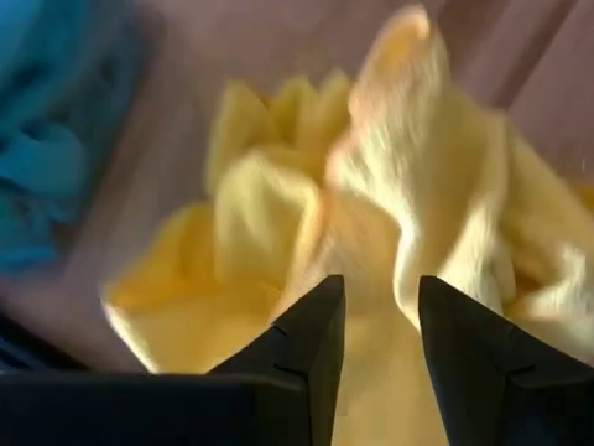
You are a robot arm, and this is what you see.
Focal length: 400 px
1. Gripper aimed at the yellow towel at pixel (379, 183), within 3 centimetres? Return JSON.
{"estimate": true}
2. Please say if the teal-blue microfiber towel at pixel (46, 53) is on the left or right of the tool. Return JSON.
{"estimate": "left"}
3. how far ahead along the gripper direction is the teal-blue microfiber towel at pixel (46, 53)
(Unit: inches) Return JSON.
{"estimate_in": 4}
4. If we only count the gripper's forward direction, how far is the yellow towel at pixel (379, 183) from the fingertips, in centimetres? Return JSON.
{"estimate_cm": 6}
